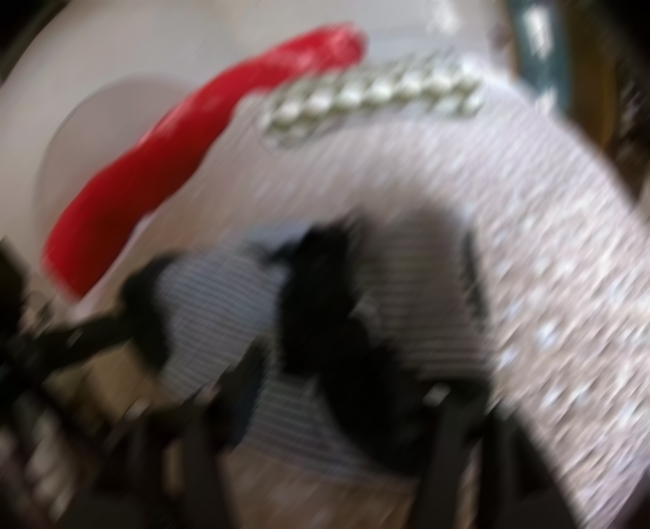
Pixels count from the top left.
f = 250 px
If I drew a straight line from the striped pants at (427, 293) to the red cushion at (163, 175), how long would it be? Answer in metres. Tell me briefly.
0.59 m or so.

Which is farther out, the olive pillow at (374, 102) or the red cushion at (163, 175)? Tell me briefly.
The red cushion is more distant.

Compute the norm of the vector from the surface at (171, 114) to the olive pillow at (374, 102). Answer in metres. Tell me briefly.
Best guess: 0.53 m.

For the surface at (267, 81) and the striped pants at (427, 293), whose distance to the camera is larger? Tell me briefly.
Farther: the surface at (267, 81)

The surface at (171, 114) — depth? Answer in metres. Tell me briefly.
0.47 m from the camera.

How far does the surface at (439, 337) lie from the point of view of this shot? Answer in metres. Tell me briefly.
I'd say 0.12 m.

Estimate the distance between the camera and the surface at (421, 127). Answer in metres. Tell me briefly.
Approximately 0.30 m.

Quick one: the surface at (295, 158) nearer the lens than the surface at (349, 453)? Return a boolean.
False

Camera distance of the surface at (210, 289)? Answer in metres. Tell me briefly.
Around 0.18 m.

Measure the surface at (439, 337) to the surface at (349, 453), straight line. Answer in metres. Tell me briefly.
Straight line: 0.08 m.

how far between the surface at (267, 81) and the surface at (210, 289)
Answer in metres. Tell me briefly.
Close to 0.71 m.

